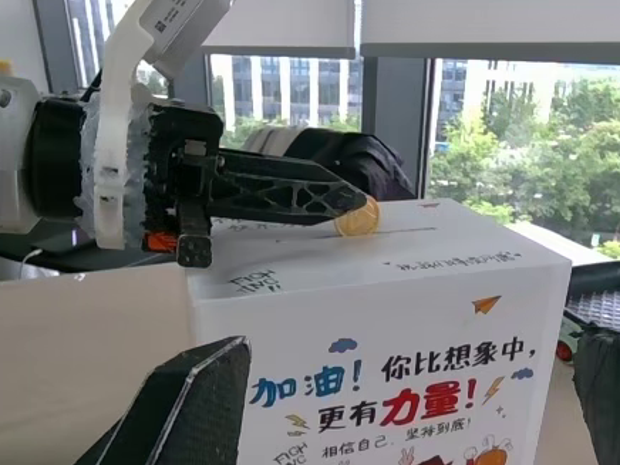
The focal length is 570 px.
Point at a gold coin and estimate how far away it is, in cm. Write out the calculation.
Position in the image: (361, 221)
Opposite edges: (340, 235), (378, 208)
Apparent span = sqrt((378 - 340)**2 + (235 - 208)**2) = 47 px
Actual span ~ 2.3 cm
Distance = focal length * actual span / apparent span = 570 * 2.3 / 47 = 27.9 cm
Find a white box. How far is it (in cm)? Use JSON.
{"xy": [403, 341], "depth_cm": 23.4}
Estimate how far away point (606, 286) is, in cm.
50.2
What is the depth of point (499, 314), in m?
0.244
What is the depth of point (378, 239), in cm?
27.4
